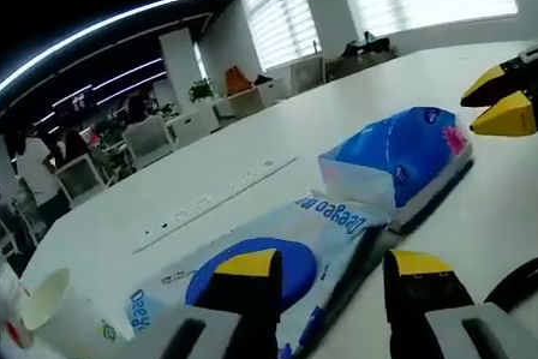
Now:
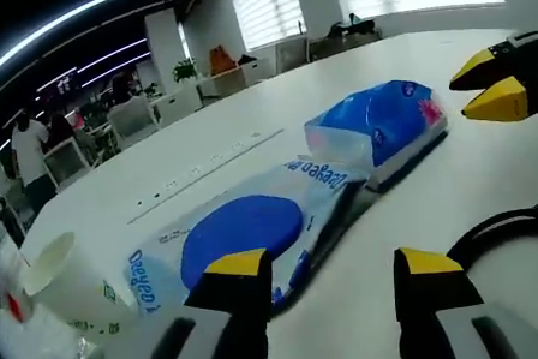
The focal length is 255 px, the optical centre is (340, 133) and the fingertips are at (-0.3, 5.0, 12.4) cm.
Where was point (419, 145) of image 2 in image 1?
[444, 179]
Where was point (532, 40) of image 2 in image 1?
out of view
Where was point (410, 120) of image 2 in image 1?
[433, 150]
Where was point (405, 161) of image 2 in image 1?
[429, 198]
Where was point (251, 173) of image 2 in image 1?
[261, 210]
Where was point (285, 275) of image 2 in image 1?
[295, 330]
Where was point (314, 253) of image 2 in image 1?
[327, 308]
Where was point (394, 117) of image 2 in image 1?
[416, 148]
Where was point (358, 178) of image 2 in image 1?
[378, 222]
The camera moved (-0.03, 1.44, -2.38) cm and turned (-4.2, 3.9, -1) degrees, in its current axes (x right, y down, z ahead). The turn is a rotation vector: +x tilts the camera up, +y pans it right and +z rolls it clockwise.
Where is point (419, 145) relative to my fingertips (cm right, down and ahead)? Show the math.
In image 1: (444, 179)
Lens distortion: too large to triangulate
Depth by eye ≈ 24.8 cm
Right of the camera ≈ 8.0 cm
Down from the camera ≈ 1.3 cm
From the fingertips = (right, down, depth) − fingertips = (8.0, 1.3, 24.8) − (-0.3, 5.0, 12.4) = (8.3, -3.7, 12.4) cm
Would closing now pinch that exact spot? no
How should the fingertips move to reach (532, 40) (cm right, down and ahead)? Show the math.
In image 1: out of view, so can't triangulate
Depth by eye ≈ 16.0 cm
Right of the camera ≈ 16.5 cm
Down from the camera ≈ -8.0 cm
From the fingertips = (right, down, depth) − fingertips = (16.5, -8.0, 16.0) − (-0.3, 5.0, 12.4) = (16.8, -13.0, 3.6) cm
Would closing now pinch that exact spot? no
